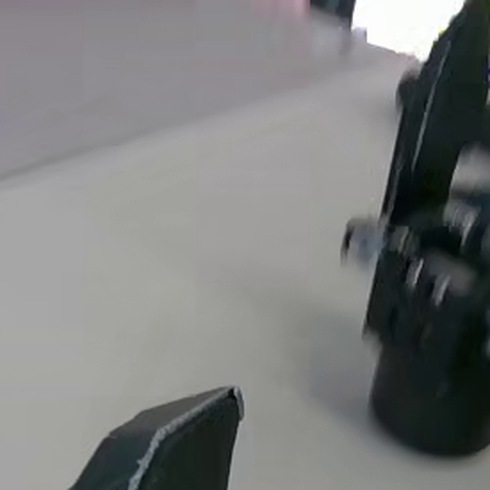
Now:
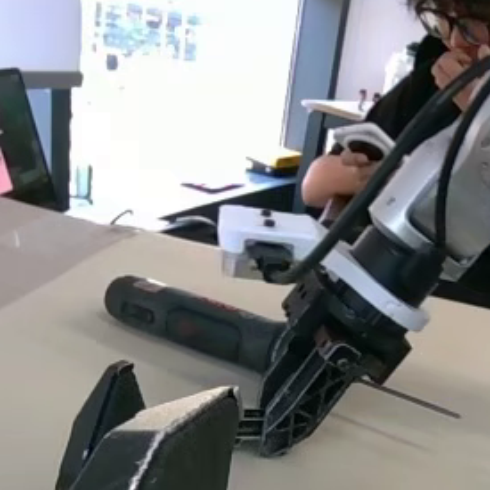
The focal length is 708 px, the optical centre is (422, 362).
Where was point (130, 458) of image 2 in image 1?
on the gripper
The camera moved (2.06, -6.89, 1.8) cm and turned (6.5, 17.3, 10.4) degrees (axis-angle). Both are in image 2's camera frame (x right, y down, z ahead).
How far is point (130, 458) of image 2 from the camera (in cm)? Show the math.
Same point in image 1: it moves with the camera, so can't triangulate
Estimated depth ≈ 7.1 cm
